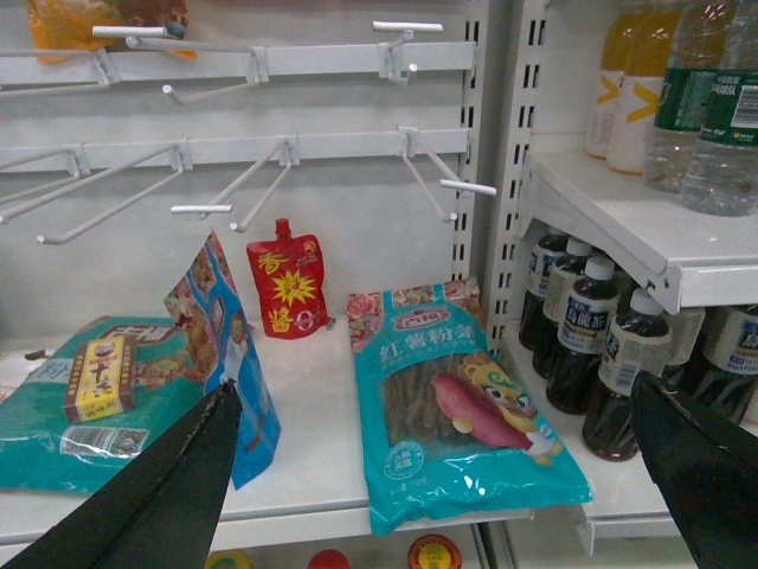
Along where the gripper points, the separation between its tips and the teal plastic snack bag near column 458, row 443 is 24.8 centimetres.
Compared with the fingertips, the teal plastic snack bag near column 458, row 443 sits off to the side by 6.2 centimetres right.
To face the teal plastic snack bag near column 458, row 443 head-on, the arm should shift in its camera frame down.
